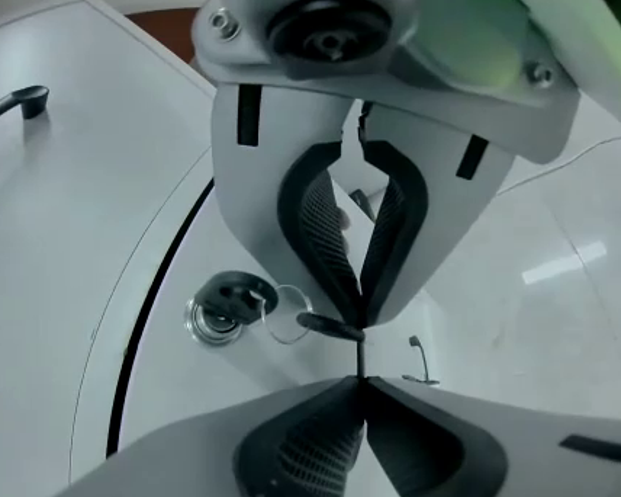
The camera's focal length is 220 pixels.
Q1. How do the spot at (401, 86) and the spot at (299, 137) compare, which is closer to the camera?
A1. the spot at (401, 86)

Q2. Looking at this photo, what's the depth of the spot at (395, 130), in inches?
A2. roughly 3.1 inches

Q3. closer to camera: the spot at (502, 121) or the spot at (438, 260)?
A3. the spot at (502, 121)

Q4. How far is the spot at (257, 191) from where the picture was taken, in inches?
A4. roughly 4.2 inches

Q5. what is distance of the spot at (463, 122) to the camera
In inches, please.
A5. roughly 2.6 inches

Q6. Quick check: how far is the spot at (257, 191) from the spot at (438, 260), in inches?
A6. roughly 3.9 inches

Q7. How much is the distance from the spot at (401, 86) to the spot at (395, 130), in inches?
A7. roughly 0.7 inches

